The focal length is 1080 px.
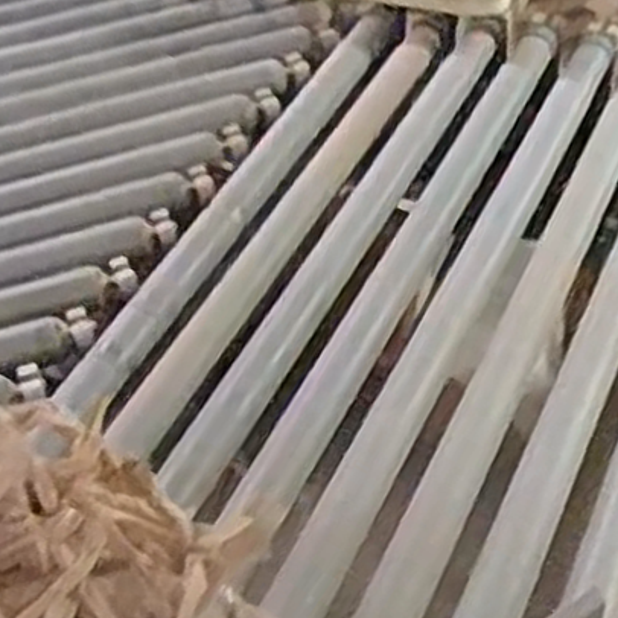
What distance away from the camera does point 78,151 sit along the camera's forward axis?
1.487m

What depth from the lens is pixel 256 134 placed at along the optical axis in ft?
4.921

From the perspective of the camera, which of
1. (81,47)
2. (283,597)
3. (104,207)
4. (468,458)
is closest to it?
(283,597)

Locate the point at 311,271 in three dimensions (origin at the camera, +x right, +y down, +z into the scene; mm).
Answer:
(3, -41, 1268)

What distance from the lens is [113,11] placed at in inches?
69.75

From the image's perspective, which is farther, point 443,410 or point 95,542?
point 443,410

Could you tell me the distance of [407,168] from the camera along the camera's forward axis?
4.625 ft

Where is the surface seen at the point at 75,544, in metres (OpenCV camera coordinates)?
(-0.143, 0.144, 0.647)

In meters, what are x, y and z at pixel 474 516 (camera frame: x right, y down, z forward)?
(0.156, 0.195, 0.999)

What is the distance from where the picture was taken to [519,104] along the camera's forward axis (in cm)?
149.0

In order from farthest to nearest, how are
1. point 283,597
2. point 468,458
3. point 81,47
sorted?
point 81,47 → point 468,458 → point 283,597

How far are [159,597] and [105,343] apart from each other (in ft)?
1.828

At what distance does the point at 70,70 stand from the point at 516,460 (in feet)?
3.068

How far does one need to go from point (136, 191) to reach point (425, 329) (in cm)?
49.7

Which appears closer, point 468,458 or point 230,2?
point 468,458

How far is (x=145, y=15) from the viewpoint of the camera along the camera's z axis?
175.5 centimetres

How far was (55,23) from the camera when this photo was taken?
1.785 metres

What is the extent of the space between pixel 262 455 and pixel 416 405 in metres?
0.171

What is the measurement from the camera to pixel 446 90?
153.3 centimetres

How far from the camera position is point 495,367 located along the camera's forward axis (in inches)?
44.77

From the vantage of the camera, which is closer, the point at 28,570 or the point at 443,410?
the point at 28,570

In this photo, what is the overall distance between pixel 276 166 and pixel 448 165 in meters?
0.218

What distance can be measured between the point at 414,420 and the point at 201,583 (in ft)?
1.450
